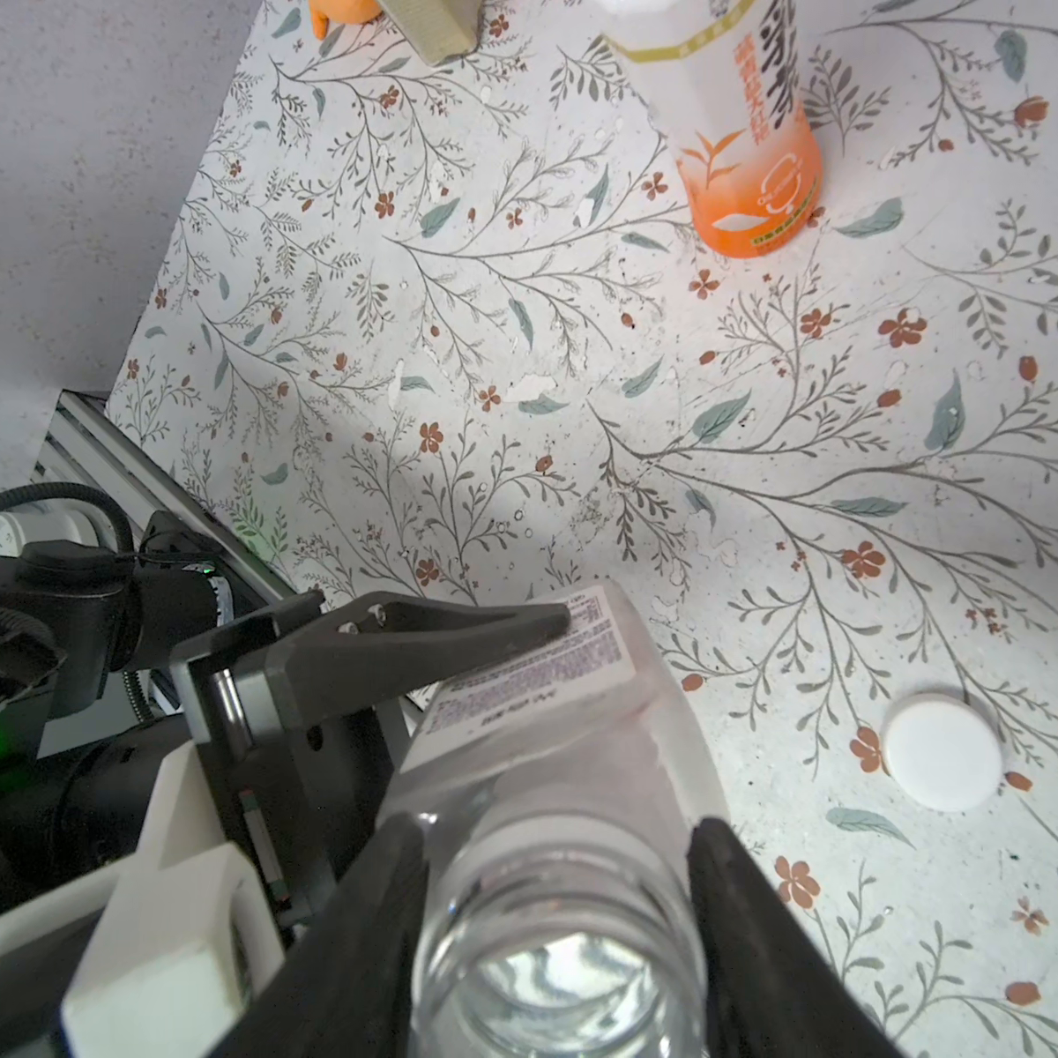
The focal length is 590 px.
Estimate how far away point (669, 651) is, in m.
0.288
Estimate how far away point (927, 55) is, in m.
0.265
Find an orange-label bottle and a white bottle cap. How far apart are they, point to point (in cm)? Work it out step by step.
Orange-label bottle: pixel (705, 53), depth ~ 17.5 cm
White bottle cap: pixel (941, 751), depth ~ 22.7 cm
Offset in the image plane ~ 23.6 cm
Depth offset = 22.7 - 17.5 = 5.2 cm
Distance = sqrt(offset in the image plane**2 + depth offset**2) = sqrt(23.6**2 + 5.2**2) = 24.2 cm
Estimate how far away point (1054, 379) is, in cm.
23.2
